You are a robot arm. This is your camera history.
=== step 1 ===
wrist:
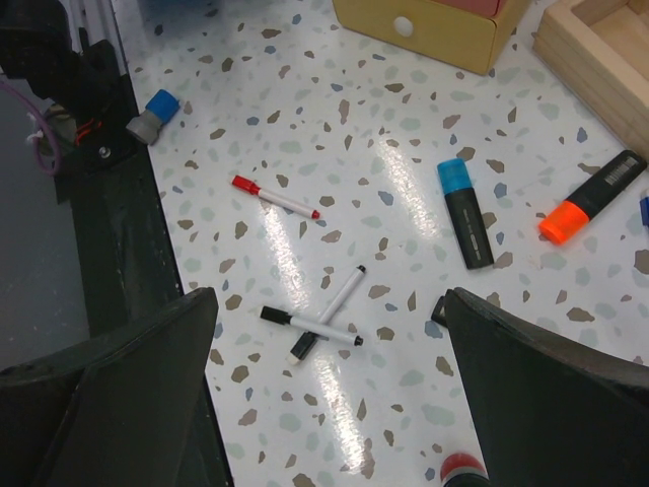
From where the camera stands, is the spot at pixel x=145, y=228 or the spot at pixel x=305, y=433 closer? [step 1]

the spot at pixel x=305, y=433

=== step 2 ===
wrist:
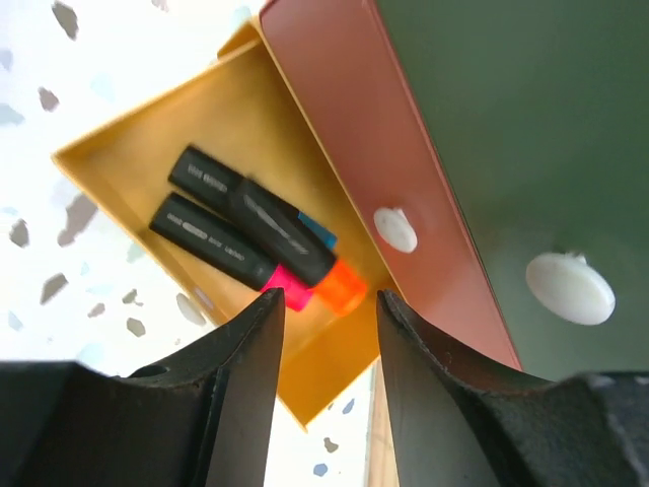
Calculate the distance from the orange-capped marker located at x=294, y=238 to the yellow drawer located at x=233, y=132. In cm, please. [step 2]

roughly 7.1 cm

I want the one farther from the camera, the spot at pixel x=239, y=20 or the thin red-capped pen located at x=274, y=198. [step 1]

the spot at pixel x=239, y=20

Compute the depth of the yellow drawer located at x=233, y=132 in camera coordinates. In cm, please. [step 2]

roughly 22.9 cm

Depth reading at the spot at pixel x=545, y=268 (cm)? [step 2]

roughly 10.0 cm

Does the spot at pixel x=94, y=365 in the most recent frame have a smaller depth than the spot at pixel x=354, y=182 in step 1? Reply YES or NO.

YES

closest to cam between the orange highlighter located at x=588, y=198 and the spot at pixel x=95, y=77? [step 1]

the orange highlighter located at x=588, y=198

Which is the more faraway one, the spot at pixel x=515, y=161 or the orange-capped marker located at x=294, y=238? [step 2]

the orange-capped marker located at x=294, y=238

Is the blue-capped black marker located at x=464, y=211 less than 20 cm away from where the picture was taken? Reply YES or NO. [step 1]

NO

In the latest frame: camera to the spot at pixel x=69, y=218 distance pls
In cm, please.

roughly 20.4 cm

